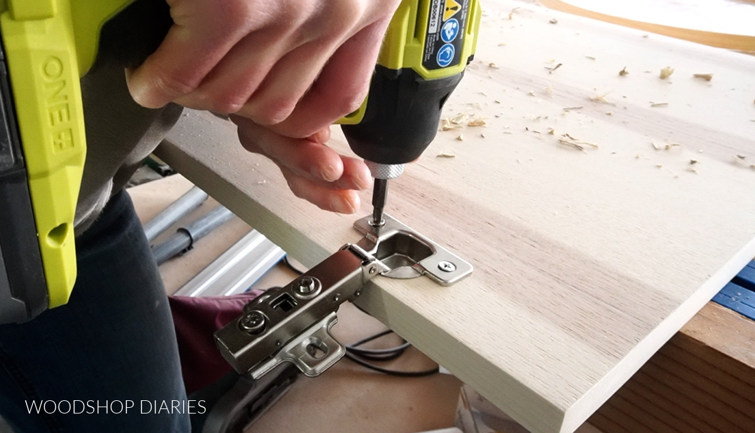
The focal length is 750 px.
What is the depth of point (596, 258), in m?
0.36
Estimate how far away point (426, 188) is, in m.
0.41
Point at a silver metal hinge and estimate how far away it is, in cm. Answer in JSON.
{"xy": [323, 294], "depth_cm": 33.8}
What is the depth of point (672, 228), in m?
0.38
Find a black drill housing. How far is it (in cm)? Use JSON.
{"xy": [400, 115], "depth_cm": 34.7}
